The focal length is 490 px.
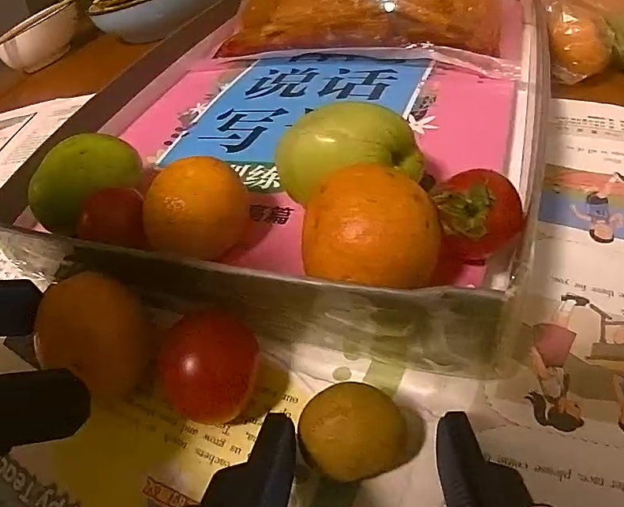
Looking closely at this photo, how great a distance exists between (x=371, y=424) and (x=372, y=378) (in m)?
0.029

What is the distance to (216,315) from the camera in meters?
0.135

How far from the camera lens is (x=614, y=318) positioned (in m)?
0.134

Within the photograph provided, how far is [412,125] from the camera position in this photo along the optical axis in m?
0.210

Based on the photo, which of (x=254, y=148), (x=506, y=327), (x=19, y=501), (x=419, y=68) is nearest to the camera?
(x=506, y=327)

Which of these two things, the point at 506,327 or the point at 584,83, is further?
the point at 584,83

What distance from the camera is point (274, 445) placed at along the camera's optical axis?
0.102m

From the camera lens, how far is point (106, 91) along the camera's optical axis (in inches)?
9.88

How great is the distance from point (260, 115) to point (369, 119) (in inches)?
4.09

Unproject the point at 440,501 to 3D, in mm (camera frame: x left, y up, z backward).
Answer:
(-32, -64, -110)

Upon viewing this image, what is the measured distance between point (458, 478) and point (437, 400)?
0.043m

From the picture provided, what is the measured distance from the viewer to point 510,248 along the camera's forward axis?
0.437 feet

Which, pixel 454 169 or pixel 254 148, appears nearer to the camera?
pixel 454 169

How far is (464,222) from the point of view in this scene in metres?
0.129

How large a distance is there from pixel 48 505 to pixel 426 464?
4.87 inches

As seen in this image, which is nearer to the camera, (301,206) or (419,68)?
(301,206)

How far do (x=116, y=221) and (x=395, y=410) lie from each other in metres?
0.115

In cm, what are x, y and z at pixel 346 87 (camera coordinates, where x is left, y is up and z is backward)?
(-1.7, 8.9, -24.6)

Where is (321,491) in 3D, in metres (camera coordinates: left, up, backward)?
(-0.001, -0.064, -0.119)

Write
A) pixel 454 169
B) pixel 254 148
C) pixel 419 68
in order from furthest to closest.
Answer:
1. pixel 419 68
2. pixel 254 148
3. pixel 454 169

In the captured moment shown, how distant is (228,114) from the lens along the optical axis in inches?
9.86

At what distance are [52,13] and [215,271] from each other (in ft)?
1.641

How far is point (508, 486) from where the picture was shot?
8.0cm
